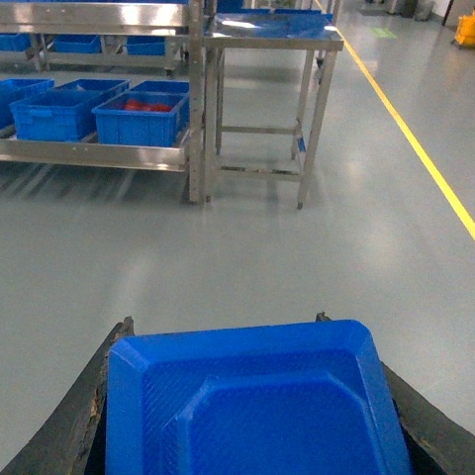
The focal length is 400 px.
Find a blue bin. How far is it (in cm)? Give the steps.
Position in the image: (285, 398)
Edges: (108, 397), (391, 397)
Size in the image = 391 − 108 = 283 px
True size ≈ 4.7 cm
Depth = focal length × true size ÷ size in the image = 400 × 4.7 ÷ 283 = 6.6 cm
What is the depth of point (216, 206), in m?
2.030
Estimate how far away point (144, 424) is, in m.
0.060
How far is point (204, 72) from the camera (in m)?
1.704
